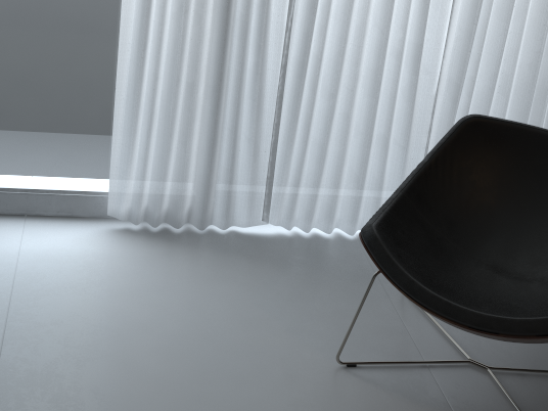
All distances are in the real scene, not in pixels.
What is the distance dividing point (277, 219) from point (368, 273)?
43cm

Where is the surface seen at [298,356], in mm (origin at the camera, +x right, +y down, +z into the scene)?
(71, 456, 2861)

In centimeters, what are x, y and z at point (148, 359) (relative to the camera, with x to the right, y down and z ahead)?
(-37, 45, 274)

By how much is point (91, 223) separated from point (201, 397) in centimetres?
110

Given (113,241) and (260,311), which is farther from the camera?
(113,241)

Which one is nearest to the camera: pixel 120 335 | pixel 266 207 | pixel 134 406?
pixel 134 406

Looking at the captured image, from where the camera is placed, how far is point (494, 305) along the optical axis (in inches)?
107

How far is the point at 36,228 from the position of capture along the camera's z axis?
339 centimetres

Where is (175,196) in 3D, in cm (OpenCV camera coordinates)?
(-38, -3, 347)

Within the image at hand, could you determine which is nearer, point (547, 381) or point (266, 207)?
point (547, 381)

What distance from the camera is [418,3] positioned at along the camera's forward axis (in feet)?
10.9

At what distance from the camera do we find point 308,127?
343 centimetres

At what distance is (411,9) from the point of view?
334 centimetres

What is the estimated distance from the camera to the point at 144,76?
10.7 ft

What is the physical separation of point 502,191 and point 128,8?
142cm

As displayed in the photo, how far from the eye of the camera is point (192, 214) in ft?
11.6

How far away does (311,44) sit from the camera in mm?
3323

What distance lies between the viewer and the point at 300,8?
327 centimetres

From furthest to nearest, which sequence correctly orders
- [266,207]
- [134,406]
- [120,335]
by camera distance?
[266,207], [120,335], [134,406]

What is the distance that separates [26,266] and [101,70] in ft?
2.53

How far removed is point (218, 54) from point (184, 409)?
129cm

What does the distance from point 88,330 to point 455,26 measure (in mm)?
1745
